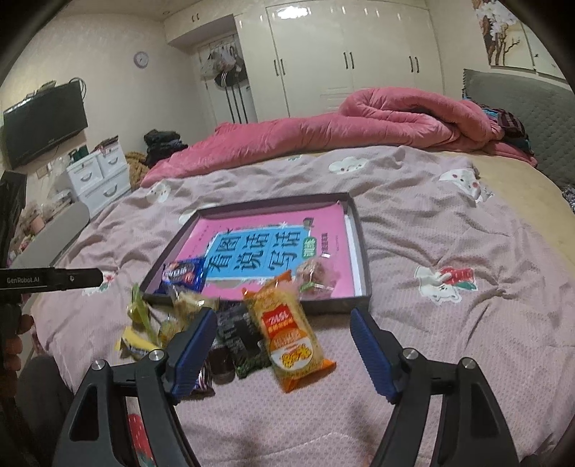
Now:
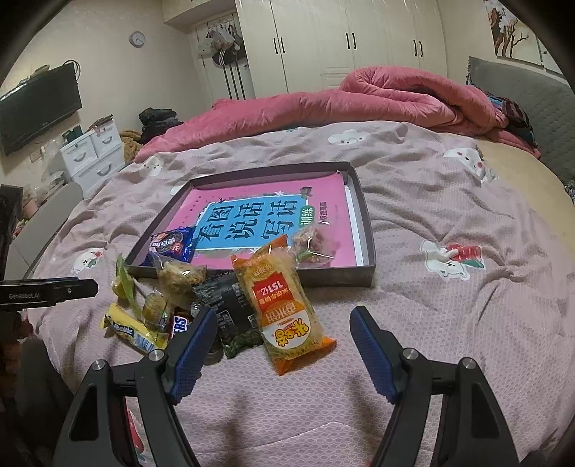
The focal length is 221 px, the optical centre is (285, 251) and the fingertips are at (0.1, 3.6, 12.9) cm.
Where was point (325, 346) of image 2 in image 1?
[326, 366]
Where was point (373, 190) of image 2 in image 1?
[371, 220]
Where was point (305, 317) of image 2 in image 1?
[308, 342]
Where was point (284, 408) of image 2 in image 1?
[290, 421]
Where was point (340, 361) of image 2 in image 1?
[340, 380]
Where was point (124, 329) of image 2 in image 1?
[141, 352]
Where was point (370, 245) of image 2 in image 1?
[367, 276]
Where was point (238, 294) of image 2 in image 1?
[248, 323]
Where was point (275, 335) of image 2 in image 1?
[282, 358]
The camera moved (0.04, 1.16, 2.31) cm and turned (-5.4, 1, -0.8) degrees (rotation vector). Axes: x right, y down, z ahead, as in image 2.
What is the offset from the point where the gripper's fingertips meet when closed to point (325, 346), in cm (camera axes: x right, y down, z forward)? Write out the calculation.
Match in image 1: (326, 366)
Lens distortion: too large to triangulate
Estimated depth ≈ 15.1 cm
Right of the camera ≈ 2.9 cm
Down from the camera ≈ 7.0 cm
Offset = (right, down, depth) - fingertips = (2.9, 7.0, 15.1) - (0.1, 3.6, 12.9) = (2.8, 3.4, 2.2) cm
Between the fingers? no
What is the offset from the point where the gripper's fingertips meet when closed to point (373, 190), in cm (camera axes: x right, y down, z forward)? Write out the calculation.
Match in image 1: (371, 220)
Lens distortion: too large to triangulate
Estimated depth ≈ 29.3 cm
Right of the camera ≈ 12.8 cm
Down from the camera ≈ -8.7 cm
Offset = (right, down, depth) - fingertips = (12.8, -8.7, 29.3) - (0.1, 3.6, 12.9) = (12.7, -12.3, 16.4) cm
Between the fingers? no
